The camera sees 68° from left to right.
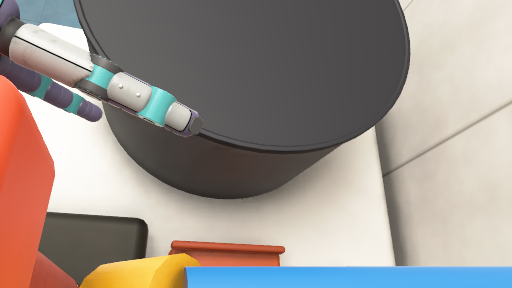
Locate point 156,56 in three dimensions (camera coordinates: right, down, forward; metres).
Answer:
(-0.106, -0.093, 0.408)

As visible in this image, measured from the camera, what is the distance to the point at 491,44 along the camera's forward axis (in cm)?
55.0

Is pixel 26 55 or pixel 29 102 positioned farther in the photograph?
pixel 29 102

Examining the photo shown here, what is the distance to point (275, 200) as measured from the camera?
2.102ft

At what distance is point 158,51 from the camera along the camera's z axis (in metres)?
0.411

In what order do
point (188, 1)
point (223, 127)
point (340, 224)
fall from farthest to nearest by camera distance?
point (340, 224), point (188, 1), point (223, 127)

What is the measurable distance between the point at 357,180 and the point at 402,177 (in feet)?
0.273

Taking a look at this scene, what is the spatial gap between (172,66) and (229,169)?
0.143m

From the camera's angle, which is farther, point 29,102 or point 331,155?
point 331,155

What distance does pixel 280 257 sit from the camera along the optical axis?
1.978 ft

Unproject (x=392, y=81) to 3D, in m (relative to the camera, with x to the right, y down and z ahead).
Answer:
(0.178, -0.081, 0.497)

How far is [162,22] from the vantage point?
16.87 inches

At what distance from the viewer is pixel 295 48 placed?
0.471 metres

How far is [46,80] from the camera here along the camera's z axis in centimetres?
24.7

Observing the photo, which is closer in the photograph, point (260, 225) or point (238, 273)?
point (238, 273)

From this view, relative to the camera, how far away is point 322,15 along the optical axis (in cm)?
51.0

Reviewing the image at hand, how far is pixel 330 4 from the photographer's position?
1.717ft

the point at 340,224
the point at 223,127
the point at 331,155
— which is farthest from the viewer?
the point at 331,155

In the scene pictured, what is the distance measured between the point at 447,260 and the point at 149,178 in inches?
18.60

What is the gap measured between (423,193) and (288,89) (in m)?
0.353

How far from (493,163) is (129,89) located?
51.9cm

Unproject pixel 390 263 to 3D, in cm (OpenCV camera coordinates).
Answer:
(23.1, 20.5, 65.5)

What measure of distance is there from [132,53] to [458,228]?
511mm
